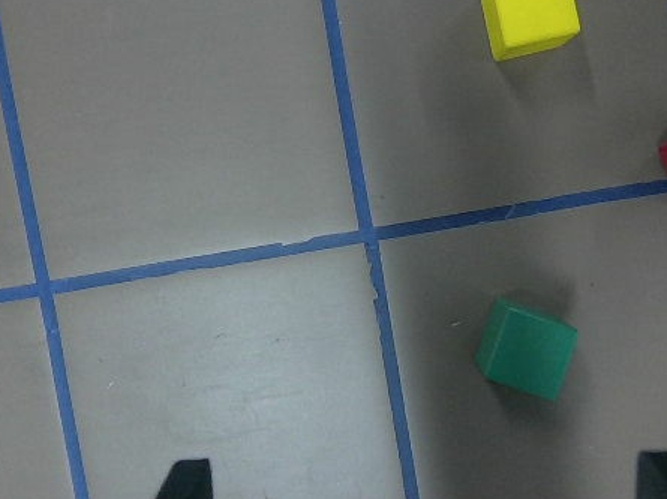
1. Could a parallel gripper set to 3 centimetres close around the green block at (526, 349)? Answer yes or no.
no
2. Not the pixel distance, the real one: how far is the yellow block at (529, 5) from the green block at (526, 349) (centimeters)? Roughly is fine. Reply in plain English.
Best guess: 22 centimetres.
